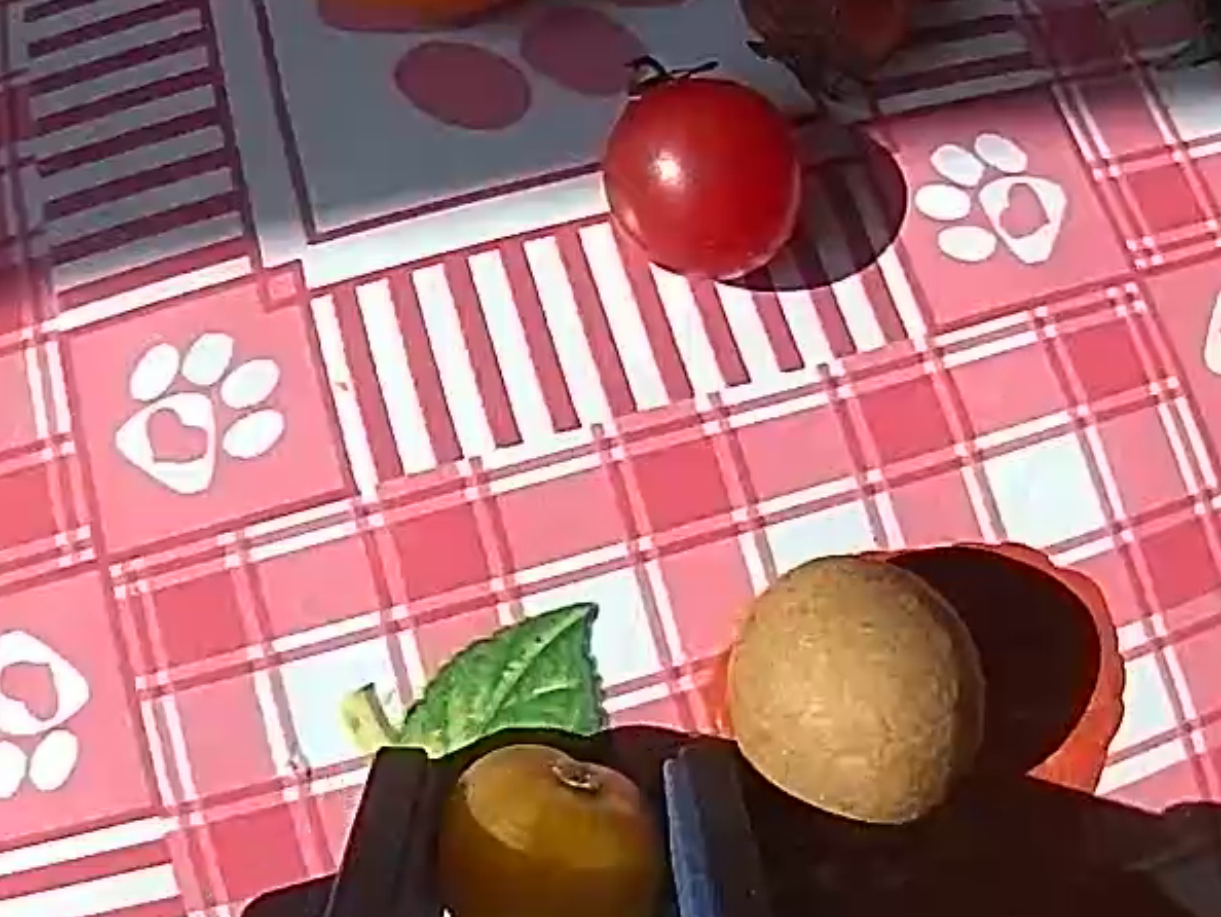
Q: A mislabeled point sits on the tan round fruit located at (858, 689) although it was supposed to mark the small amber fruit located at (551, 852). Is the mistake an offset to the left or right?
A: Right.
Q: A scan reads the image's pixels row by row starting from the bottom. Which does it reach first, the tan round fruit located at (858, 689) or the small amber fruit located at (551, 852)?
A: The small amber fruit.
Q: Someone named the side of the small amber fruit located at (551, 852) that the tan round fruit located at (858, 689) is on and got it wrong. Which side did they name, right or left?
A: Left.
